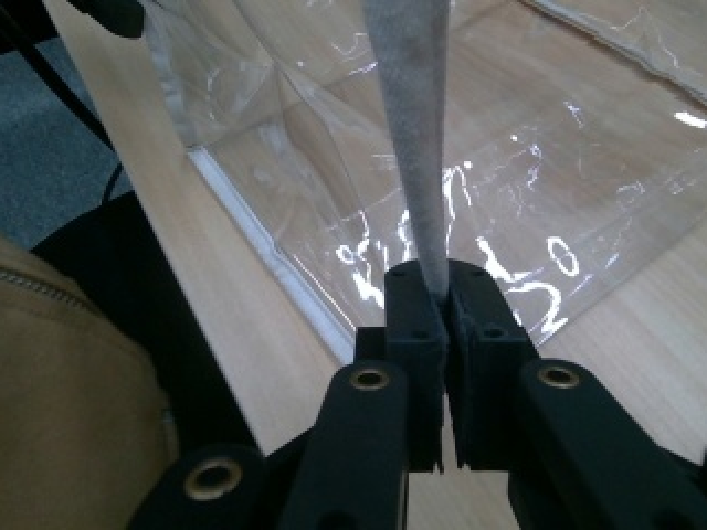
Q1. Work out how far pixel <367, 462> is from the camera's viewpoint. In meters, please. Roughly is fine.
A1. Depth: 0.05 m.

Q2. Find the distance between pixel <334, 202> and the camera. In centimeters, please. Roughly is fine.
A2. Its depth is about 25 cm.

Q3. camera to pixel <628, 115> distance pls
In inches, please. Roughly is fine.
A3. About 10 in.

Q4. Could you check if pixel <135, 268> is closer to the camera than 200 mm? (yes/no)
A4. no

